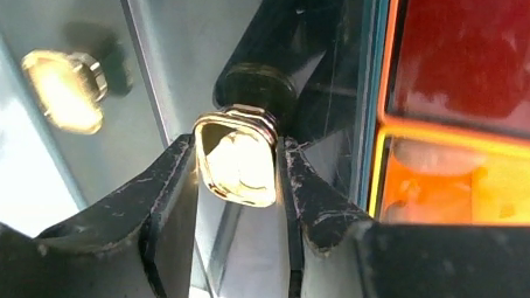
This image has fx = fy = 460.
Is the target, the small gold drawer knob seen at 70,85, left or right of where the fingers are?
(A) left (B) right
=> (A)
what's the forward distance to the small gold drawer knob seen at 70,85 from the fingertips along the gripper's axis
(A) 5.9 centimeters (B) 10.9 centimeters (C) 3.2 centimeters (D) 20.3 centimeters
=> (C)
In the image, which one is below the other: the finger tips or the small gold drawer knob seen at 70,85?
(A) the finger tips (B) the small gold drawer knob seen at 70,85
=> (A)
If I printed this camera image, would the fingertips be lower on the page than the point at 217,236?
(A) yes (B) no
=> (B)
